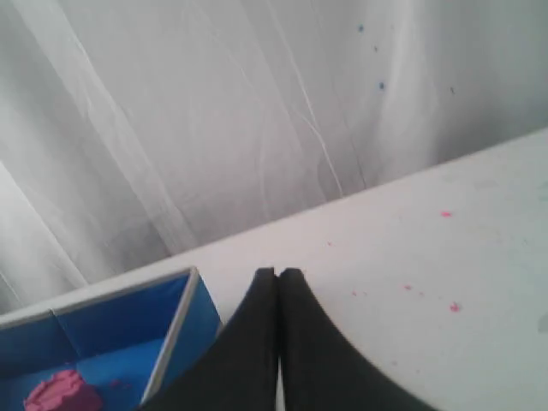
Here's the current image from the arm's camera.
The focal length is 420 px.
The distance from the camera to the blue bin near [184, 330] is 40.4 cm.
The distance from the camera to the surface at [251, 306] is 9.2 cm.
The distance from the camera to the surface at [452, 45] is 67.5 cm.
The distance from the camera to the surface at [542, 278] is 42.0 cm.
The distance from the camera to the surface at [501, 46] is 67.9 cm.
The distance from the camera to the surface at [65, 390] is 44.7 cm.
